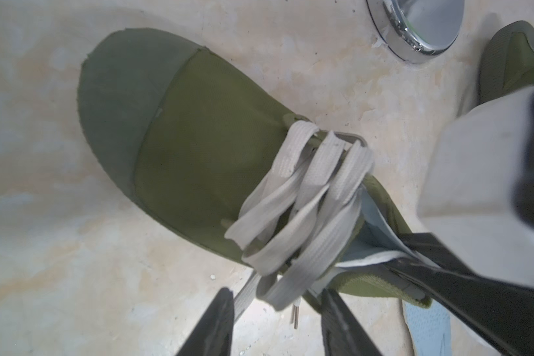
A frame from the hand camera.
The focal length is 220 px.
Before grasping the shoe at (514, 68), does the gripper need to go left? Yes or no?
no

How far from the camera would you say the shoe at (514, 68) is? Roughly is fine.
0.28 meters

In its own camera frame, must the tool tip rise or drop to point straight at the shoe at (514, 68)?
up

